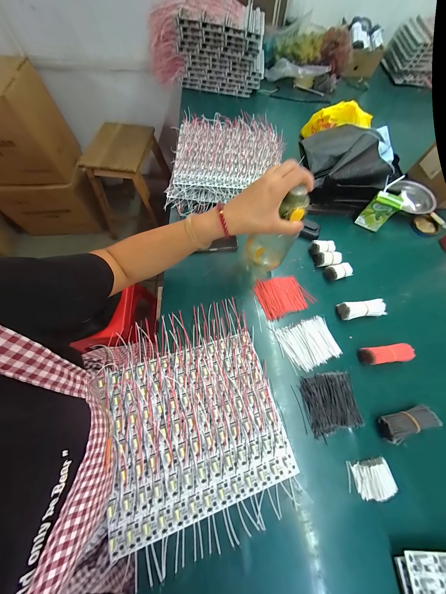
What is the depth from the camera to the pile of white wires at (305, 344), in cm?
40.0
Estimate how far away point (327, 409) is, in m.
0.348
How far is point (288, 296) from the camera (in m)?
0.433
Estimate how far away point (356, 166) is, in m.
0.474
